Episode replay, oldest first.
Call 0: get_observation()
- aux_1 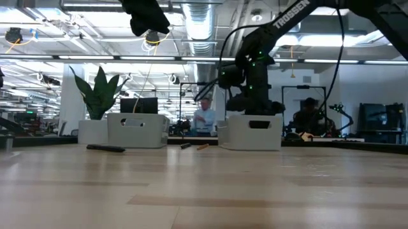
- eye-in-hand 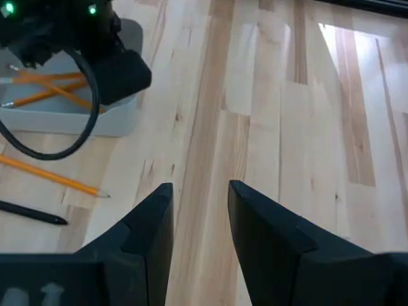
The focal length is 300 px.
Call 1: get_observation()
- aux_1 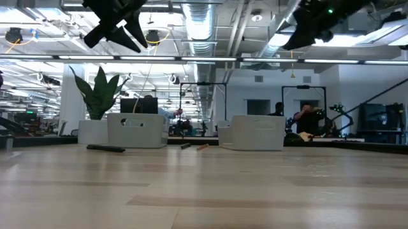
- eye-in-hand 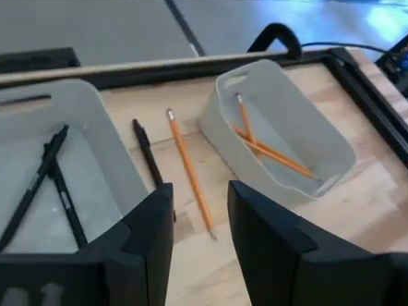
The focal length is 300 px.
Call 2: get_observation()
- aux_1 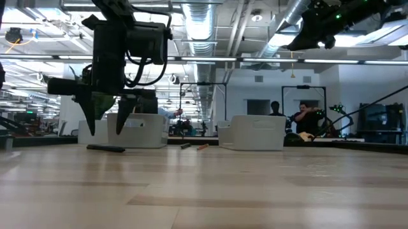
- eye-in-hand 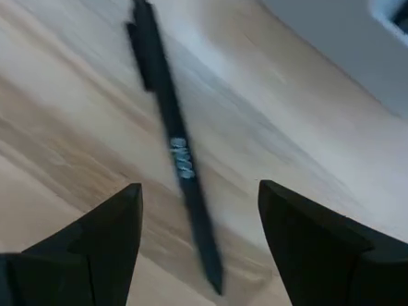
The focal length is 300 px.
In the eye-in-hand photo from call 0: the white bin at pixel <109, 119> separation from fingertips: 10 inches
